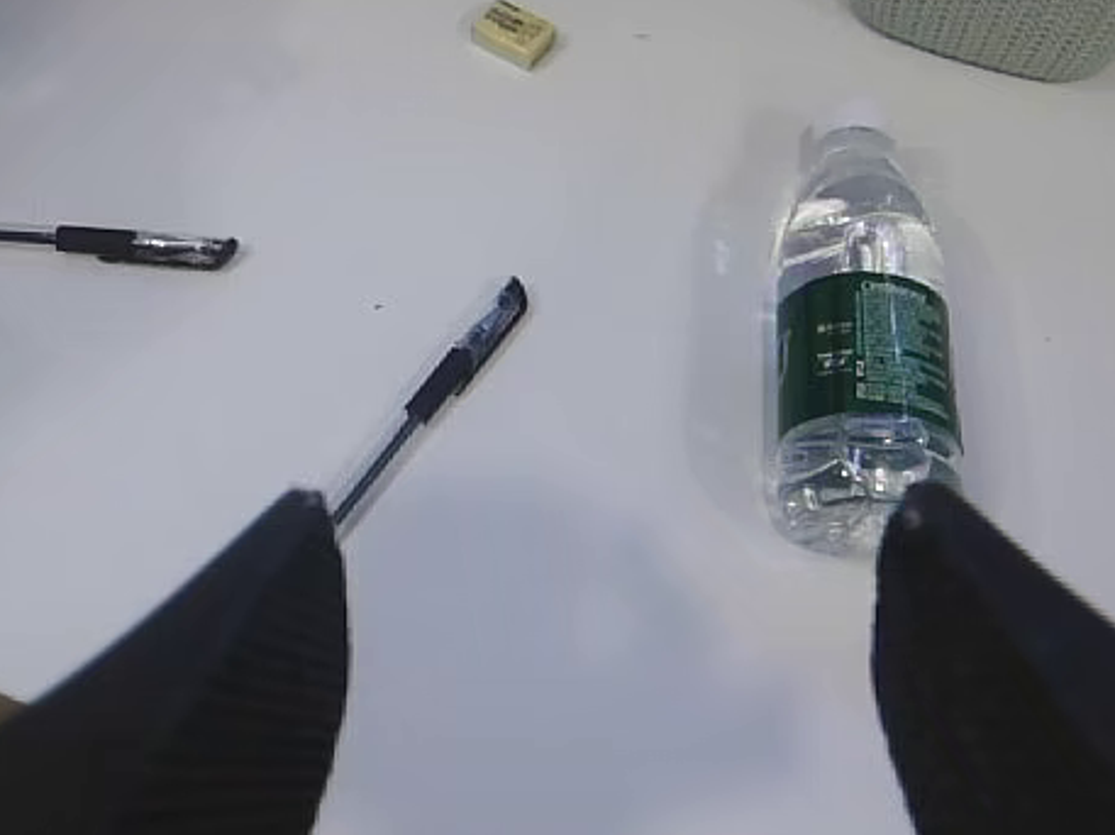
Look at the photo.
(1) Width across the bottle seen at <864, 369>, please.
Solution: Approx. 56 mm.
